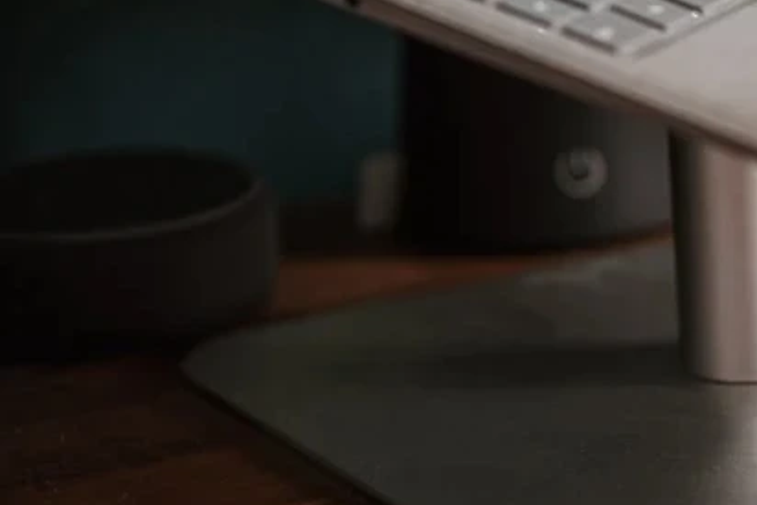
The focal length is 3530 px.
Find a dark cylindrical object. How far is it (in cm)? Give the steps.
Position in the image: (520, 164)
Edge pixels: (403, 134), (669, 199)
Size in the image = sqrt((669 - 403)**2 + (199 - 134)**2) = 274 px
Actual size ~ 8.5 cm
Depth = focal length * actual size / size in the image = 3530 * 8.5 / 274 = 109.5 cm
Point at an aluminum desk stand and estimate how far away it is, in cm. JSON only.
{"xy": [746, 382], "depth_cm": 97.6}
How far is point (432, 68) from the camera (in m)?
1.089
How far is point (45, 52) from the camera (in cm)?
111.8
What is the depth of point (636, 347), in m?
1.007
